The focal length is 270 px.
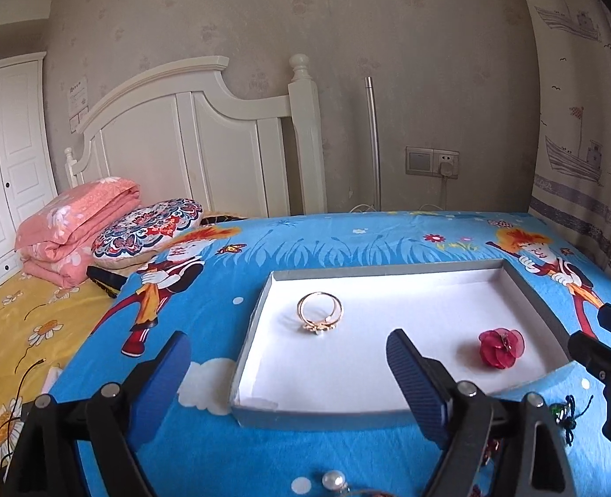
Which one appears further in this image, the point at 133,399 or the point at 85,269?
the point at 85,269

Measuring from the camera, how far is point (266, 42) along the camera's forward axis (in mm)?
709

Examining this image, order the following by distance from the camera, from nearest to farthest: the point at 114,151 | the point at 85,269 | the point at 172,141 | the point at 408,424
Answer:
the point at 408,424
the point at 85,269
the point at 172,141
the point at 114,151

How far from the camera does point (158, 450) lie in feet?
0.444

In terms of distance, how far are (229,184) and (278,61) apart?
1.533ft

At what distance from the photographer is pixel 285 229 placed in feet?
1.524

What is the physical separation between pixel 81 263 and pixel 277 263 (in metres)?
0.822

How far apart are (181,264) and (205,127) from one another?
2.194 feet

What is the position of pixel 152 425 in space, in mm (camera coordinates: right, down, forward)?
(-48, 56, 62)

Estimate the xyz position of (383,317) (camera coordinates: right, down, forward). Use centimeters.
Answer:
(7.7, 6.6, 25.3)

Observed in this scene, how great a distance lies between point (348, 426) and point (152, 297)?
0.960 feet

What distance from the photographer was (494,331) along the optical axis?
0.187 meters

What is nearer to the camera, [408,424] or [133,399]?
[133,399]

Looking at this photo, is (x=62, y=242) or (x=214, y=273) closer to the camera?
(x=214, y=273)

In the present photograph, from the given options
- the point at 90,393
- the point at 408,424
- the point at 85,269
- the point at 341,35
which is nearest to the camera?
the point at 408,424

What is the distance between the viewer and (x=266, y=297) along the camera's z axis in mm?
267

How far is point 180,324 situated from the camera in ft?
0.886

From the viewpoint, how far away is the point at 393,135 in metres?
0.752

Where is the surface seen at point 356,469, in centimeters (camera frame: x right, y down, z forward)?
(3.5, 13.8, 12.7)

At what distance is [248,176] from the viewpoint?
89.1 cm

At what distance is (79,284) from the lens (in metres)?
0.705

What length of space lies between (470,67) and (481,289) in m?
0.741

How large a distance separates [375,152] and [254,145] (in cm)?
38.7
